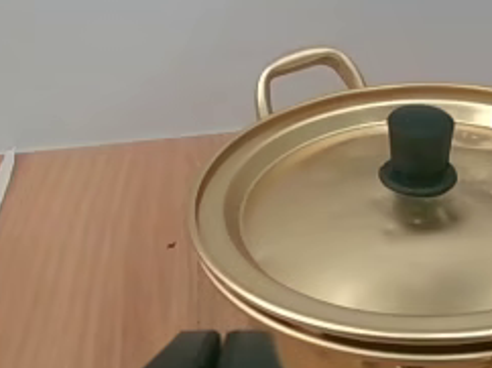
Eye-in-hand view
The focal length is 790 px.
If the camera stays put, does the black knob need to go right or left to end up horizontally centred?
[A] left [B] right
=> A
is the black knob too wide for a gripper opening of 0.3 inches?
[A] No [B] Yes
=> B
